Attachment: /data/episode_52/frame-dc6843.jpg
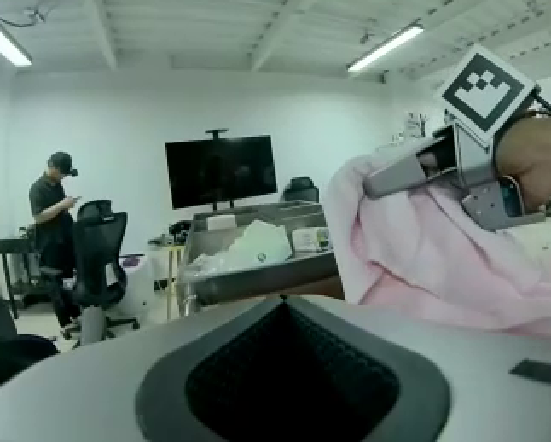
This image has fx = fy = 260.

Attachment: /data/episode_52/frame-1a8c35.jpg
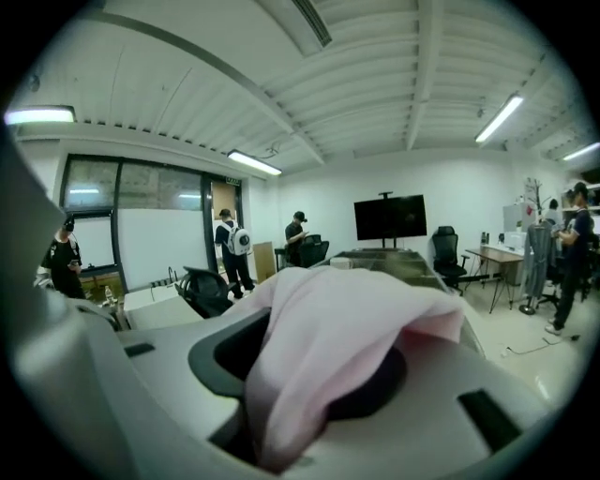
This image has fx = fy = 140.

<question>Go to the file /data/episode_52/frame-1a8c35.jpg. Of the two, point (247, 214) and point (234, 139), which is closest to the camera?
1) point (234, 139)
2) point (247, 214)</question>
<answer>1) point (234, 139)</answer>
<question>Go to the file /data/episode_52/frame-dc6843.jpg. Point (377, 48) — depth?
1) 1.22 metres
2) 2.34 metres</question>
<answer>2) 2.34 metres</answer>
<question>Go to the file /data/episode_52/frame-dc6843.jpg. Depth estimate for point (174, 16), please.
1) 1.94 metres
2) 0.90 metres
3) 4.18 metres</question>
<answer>1) 1.94 metres</answer>
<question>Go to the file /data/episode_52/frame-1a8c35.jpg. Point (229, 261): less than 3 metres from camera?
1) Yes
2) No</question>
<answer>1) Yes</answer>
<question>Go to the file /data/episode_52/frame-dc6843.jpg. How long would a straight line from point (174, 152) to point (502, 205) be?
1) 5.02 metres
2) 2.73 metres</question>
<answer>2) 2.73 metres</answer>
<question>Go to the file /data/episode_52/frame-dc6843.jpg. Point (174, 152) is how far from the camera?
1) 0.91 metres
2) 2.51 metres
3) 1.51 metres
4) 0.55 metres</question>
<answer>2) 2.51 metres</answer>
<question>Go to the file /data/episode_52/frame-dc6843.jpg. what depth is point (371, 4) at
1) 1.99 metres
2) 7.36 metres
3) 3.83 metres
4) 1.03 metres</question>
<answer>1) 1.99 metres</answer>
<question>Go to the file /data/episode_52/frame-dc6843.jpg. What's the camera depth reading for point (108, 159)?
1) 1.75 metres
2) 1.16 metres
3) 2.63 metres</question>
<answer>3) 2.63 metres</answer>
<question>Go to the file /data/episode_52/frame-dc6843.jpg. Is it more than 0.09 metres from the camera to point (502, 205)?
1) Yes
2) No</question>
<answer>1) Yes</answer>
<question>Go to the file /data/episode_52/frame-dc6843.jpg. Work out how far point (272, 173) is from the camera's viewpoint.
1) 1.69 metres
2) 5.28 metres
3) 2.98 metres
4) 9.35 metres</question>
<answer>3) 2.98 metres</answer>
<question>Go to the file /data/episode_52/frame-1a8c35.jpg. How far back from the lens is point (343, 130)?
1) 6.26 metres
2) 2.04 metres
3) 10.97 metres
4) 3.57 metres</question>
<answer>2) 2.04 metres</answer>
